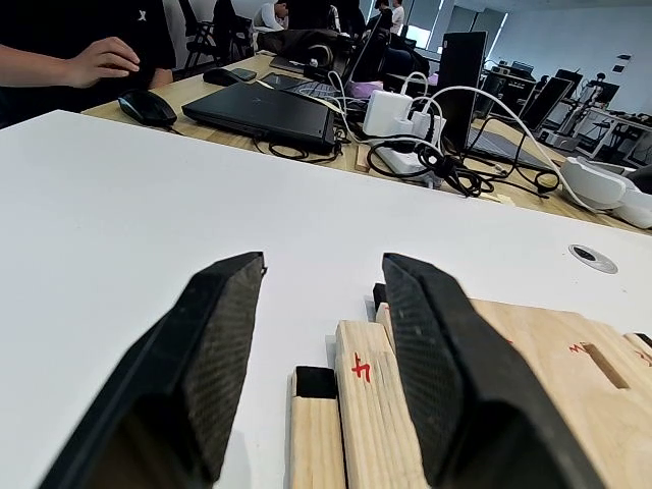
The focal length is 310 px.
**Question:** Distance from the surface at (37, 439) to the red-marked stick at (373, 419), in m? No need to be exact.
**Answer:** 0.15 metres.

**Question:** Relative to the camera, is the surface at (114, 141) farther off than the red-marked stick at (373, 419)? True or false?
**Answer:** True.

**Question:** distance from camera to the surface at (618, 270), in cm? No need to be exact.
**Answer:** 39 centimetres.

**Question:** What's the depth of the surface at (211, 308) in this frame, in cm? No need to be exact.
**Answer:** 7 centimetres.

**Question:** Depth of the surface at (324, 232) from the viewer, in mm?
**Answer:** 313 millimetres.

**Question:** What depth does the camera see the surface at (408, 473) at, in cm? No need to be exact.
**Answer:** 13 centimetres.

